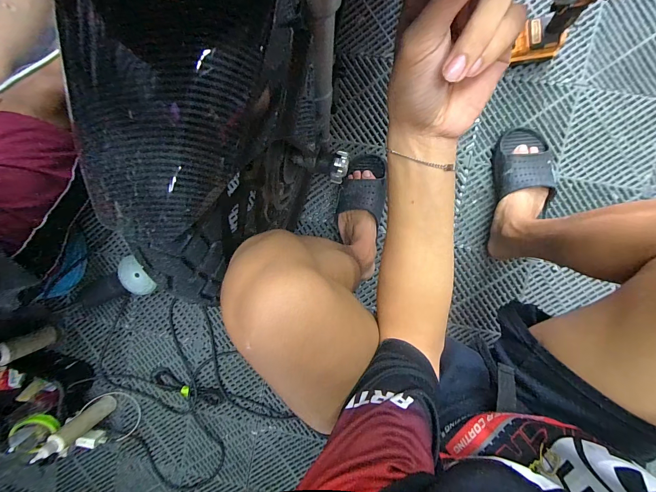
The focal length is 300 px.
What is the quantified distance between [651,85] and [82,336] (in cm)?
152.6

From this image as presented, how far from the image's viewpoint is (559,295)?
72.3 cm

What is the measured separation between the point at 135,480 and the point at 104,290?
55.5 cm

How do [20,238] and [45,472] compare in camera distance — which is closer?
[20,238]

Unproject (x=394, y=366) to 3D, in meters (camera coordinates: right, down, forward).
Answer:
(0.065, 0.117, 0.290)

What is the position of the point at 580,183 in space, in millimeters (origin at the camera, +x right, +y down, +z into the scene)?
(583, -145, 691)

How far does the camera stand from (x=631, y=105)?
663 mm

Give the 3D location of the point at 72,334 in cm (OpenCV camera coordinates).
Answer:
(-70.2, 24.3, 82.0)

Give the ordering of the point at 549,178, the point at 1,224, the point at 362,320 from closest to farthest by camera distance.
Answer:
the point at 362,320, the point at 1,224, the point at 549,178

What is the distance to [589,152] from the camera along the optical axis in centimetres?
68.2

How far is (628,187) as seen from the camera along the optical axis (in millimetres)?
680

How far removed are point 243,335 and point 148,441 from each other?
0.885 m

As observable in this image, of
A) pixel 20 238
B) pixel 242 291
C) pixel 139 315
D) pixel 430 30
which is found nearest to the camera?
pixel 430 30

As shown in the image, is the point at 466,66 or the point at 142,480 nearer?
the point at 466,66

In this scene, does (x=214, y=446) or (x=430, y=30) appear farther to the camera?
(x=214, y=446)

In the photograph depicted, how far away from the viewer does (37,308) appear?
69.6 centimetres

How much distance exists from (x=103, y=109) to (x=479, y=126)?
72.9 cm

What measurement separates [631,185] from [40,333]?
4.790ft

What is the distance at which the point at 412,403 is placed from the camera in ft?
0.879

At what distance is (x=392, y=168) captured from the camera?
10.49 inches

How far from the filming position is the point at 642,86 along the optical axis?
657 mm

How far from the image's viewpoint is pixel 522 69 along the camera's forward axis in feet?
2.228

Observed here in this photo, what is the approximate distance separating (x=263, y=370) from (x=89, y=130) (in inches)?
9.11
